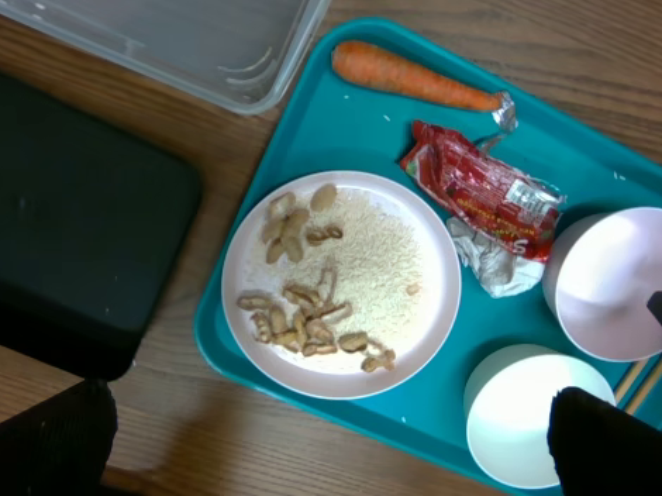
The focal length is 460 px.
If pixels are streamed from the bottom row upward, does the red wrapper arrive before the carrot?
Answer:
yes
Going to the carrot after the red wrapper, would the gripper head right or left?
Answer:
left
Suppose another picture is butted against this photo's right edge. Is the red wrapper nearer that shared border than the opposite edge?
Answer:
yes
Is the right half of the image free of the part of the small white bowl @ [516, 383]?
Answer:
no
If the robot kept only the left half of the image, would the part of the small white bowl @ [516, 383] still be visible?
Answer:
no
